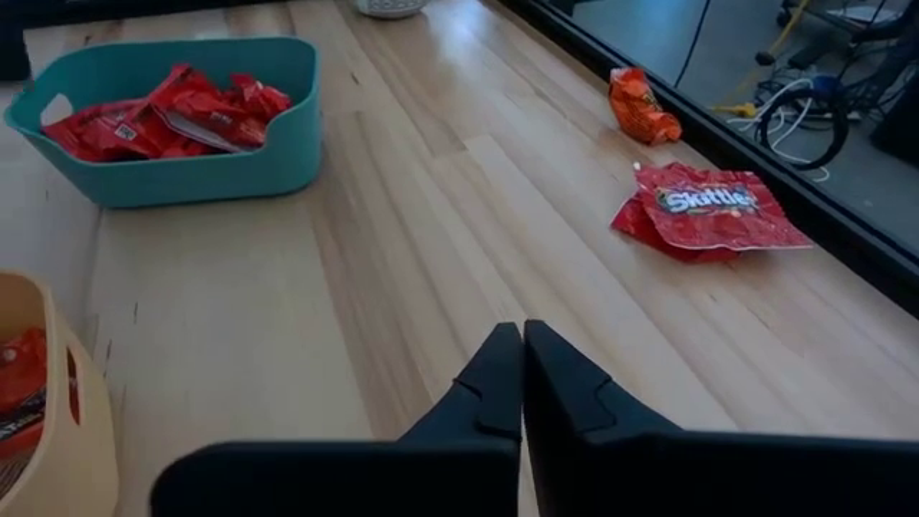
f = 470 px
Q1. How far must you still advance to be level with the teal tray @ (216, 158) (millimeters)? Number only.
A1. 161

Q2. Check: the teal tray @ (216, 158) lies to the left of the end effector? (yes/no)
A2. Yes.

